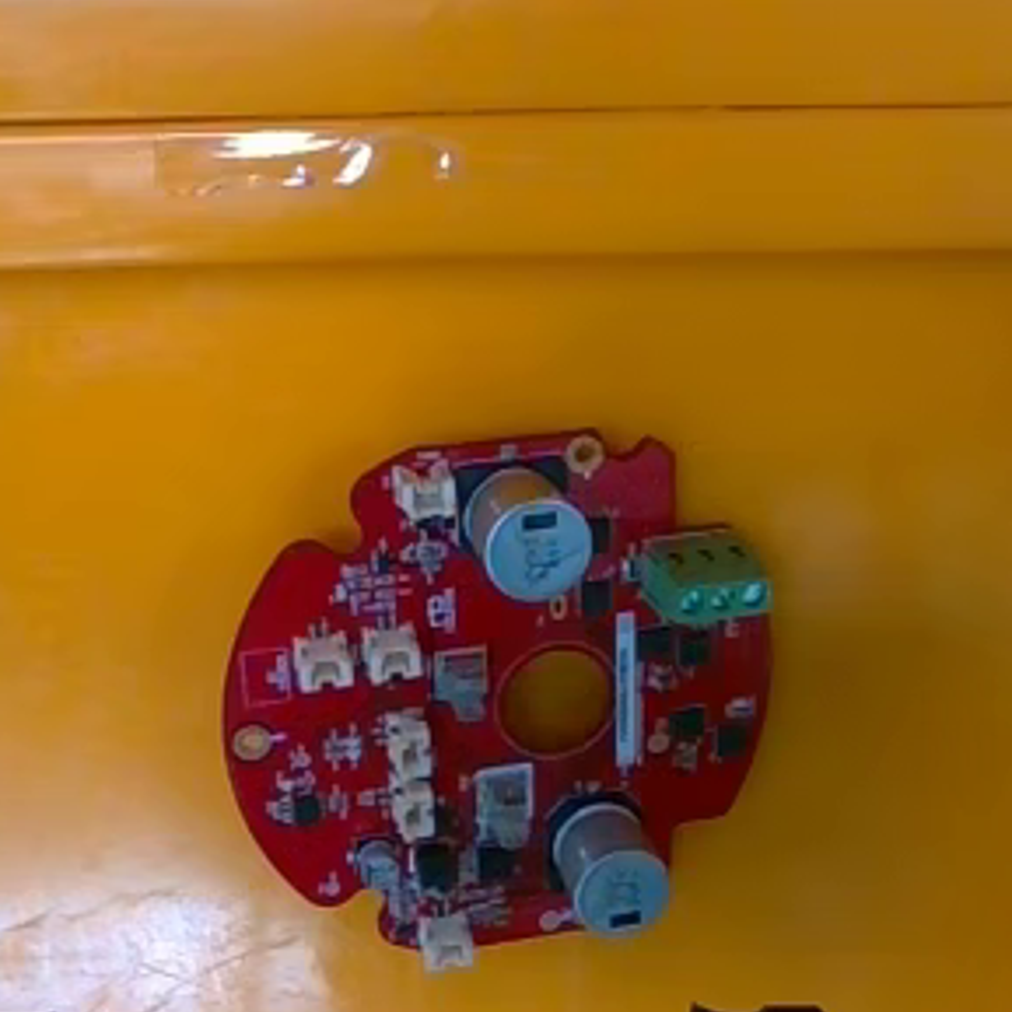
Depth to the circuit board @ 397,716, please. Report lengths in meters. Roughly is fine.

0.22 meters

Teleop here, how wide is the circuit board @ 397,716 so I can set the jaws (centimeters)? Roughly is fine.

9 centimeters

